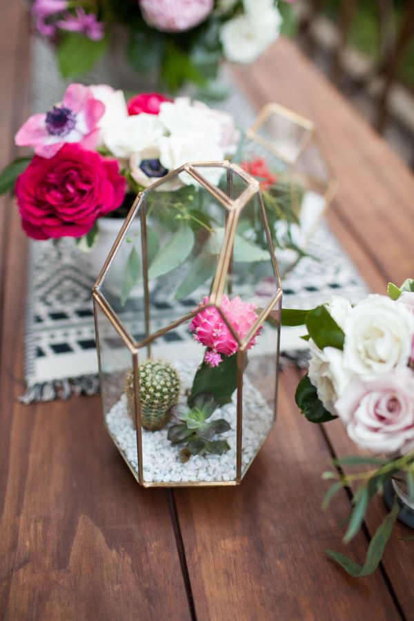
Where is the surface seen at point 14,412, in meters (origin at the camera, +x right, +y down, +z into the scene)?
(-0.23, 0.12, 0.73)

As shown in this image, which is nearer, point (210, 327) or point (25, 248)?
point (210, 327)

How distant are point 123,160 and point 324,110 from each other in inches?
30.8

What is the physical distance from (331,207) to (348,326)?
0.67 m

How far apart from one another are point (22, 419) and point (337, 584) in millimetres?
394

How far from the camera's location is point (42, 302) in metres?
0.89

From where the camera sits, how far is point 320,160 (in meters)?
1.06

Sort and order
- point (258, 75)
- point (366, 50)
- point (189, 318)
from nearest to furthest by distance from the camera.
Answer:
point (189, 318), point (258, 75), point (366, 50)

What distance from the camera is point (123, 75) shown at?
3.98ft

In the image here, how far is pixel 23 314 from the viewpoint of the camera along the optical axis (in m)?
0.88

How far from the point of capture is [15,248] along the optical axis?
1011 millimetres

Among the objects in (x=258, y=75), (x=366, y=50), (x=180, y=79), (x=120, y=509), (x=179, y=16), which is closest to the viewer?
(x=120, y=509)

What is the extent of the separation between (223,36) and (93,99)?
0.42 m

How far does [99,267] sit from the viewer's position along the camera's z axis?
835 mm

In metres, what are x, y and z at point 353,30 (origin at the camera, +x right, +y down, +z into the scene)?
(0.82, -1.56, 3.41)

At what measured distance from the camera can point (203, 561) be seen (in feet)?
1.91

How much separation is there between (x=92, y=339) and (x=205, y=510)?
308mm

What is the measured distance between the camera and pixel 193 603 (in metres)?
0.55

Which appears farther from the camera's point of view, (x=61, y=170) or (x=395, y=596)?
(x=61, y=170)

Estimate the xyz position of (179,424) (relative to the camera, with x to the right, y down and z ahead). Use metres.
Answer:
(-0.03, 0.11, 0.62)

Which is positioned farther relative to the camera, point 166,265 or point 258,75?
point 258,75

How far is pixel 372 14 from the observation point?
3512 millimetres

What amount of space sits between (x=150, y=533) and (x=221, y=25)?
828 mm
